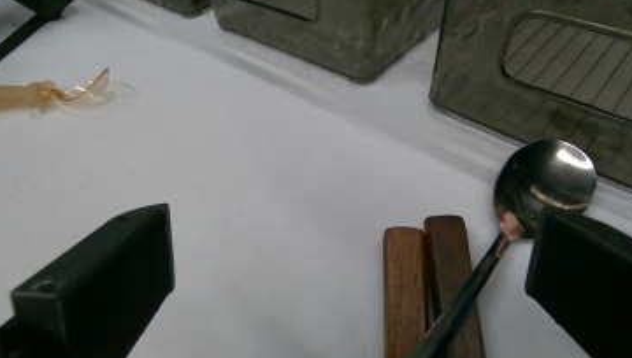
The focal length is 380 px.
Would the point at (301, 72) be farther from the viewpoint than the point at (411, 192)?
yep

What is the distance between the camera and the point at (225, 97)? Answer in cm. Number only.
24.1

Need depth of the point at (299, 11) from the camera. Answer in cm. Number only.
23.4

